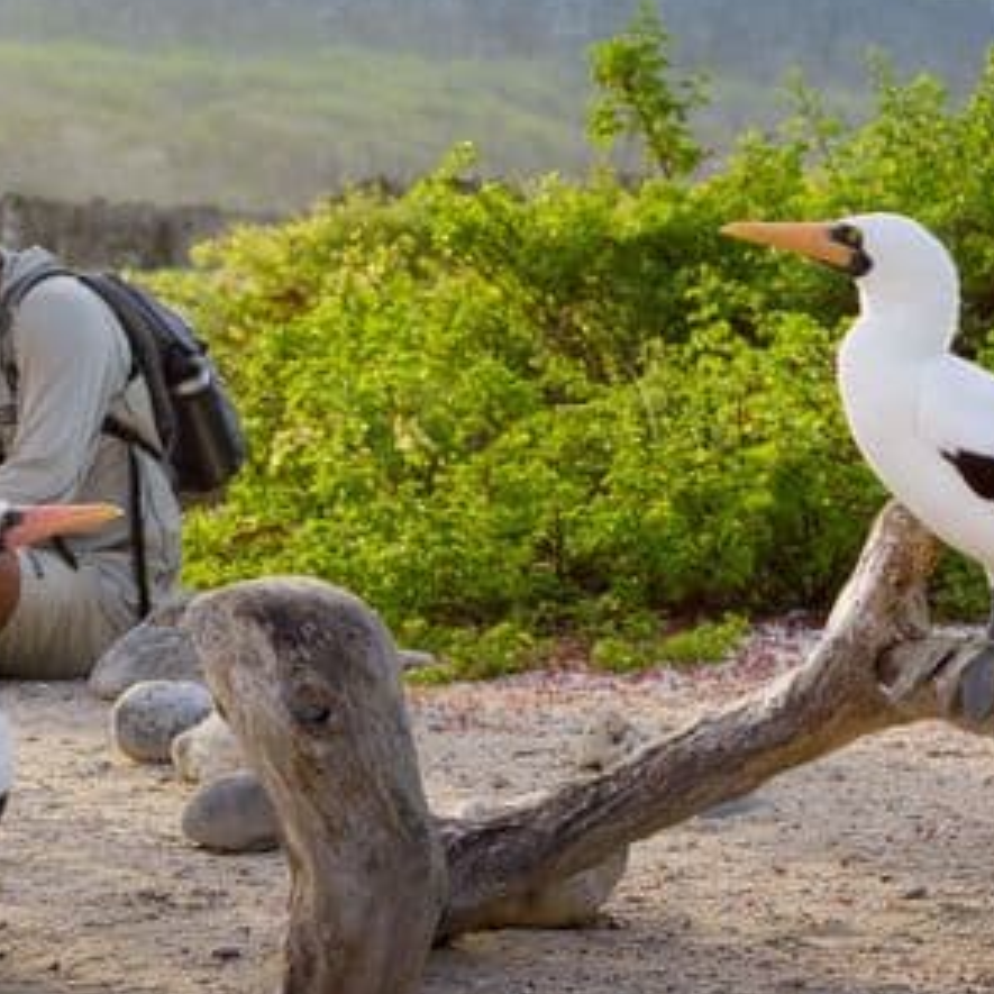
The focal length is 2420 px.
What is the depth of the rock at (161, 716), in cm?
601.2
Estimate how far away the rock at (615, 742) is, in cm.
563.7
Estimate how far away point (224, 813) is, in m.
5.195
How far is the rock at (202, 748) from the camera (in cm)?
573.8
